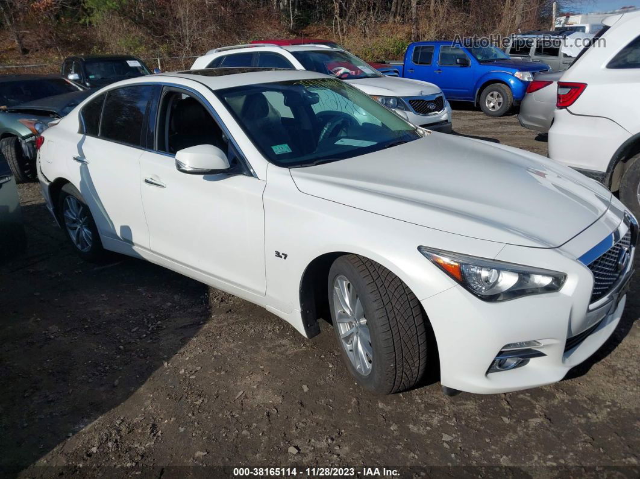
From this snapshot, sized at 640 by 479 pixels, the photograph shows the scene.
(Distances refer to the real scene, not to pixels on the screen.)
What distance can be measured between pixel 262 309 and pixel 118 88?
7.08ft

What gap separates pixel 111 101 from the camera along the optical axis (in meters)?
4.67

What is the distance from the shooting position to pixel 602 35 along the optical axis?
5219 millimetres

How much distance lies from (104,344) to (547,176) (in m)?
3.08

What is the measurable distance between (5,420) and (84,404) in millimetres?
410

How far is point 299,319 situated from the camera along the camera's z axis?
334 centimetres

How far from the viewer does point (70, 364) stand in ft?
12.1

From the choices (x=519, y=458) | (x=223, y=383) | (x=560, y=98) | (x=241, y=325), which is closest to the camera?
(x=519, y=458)

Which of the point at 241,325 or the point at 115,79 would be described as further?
the point at 115,79

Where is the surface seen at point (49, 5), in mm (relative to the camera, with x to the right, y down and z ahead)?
(-12215, -10543, 25875)

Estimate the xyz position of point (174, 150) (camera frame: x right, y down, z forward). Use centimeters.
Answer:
(-103, -63, 406)

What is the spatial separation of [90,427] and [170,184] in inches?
63.2

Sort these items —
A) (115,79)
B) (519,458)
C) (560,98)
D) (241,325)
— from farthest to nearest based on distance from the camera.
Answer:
(115,79) > (560,98) > (241,325) > (519,458)

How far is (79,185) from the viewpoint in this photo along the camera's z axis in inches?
188

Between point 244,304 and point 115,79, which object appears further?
point 115,79

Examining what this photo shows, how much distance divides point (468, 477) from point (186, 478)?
130 centimetres

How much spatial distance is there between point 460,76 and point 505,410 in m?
12.1

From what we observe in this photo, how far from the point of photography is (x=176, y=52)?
83.6 feet

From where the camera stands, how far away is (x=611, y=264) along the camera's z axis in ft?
9.58

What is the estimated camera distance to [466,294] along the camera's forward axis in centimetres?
256

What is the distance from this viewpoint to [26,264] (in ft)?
17.7

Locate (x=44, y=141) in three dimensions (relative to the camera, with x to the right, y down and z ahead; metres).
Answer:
(-2.54, -0.91, 5.29)

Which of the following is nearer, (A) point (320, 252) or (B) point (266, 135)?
(A) point (320, 252)
